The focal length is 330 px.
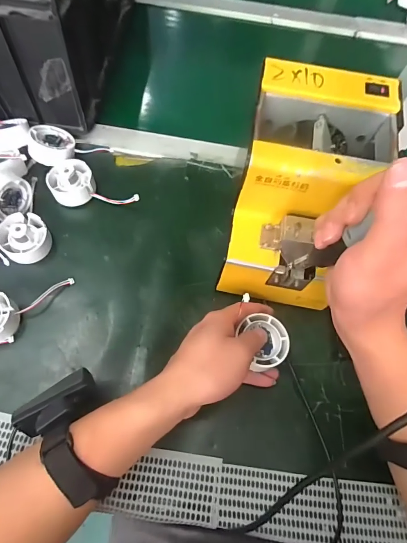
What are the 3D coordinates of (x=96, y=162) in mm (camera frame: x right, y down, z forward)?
(-145, -142, 442)

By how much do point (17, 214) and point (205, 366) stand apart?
288 mm

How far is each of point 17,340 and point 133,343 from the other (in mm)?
126

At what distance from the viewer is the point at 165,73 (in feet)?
7.772

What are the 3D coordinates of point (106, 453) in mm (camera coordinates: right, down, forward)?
(-73, 137, 230)

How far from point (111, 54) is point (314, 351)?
1.743 ft

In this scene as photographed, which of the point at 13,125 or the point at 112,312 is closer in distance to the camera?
the point at 112,312

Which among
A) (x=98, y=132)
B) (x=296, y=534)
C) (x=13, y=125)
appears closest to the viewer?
(x=296, y=534)

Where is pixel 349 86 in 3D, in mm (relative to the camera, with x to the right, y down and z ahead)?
(127, -161, 316)

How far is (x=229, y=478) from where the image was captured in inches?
11.56

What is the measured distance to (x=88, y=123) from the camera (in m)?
0.461

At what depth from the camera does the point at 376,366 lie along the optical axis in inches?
9.84

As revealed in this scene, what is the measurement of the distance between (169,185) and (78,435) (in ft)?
1.033

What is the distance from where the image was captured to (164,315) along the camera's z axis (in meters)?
0.357

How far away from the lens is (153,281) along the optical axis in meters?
0.376

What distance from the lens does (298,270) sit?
1.041 ft

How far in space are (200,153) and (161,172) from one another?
6.4 centimetres

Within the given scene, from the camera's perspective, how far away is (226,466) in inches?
11.71

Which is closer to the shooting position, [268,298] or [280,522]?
[280,522]

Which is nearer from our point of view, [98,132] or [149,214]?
[149,214]

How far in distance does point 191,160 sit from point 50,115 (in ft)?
0.639

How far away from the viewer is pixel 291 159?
10.76 inches

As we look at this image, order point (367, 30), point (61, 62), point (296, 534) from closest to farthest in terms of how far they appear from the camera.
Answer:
point (296, 534)
point (61, 62)
point (367, 30)
